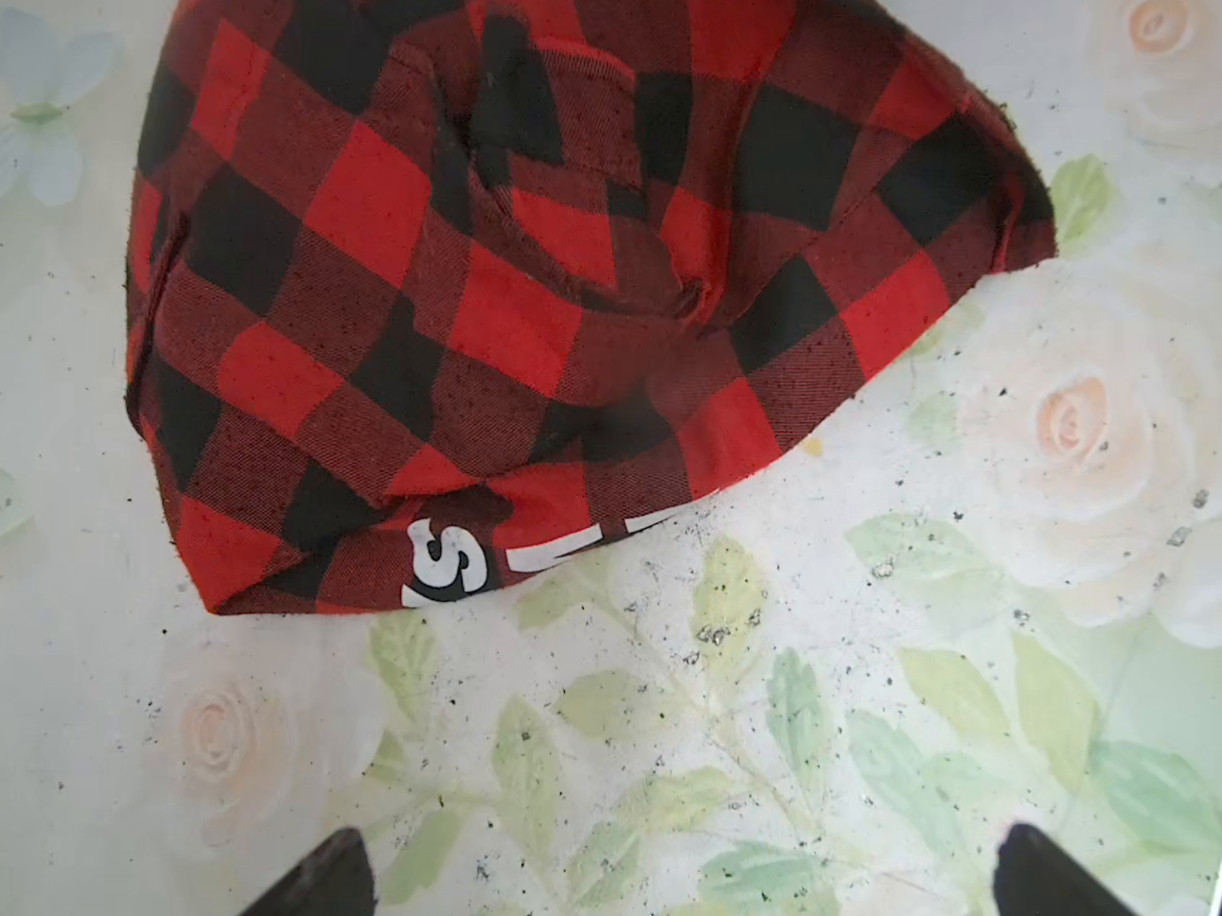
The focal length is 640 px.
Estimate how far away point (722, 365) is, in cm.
23.9
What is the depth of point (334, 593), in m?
0.263
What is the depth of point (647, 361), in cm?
24.1
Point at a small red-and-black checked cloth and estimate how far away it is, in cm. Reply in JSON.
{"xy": [549, 220], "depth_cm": 20.8}
